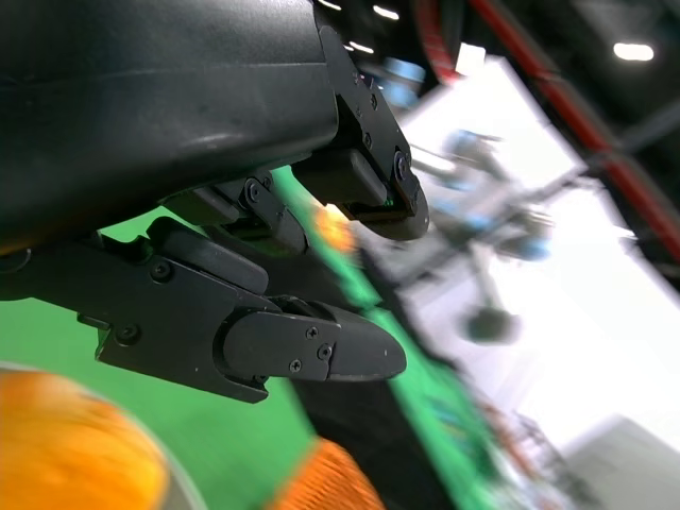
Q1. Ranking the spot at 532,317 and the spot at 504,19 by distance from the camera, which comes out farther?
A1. The spot at 504,19

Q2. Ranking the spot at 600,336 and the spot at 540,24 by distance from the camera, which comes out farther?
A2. The spot at 540,24

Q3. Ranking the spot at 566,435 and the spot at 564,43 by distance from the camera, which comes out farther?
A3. The spot at 564,43

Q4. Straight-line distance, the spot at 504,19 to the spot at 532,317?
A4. 2.40 meters

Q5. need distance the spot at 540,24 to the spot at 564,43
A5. 0.23 meters

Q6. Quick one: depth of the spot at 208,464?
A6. 0.35 meters

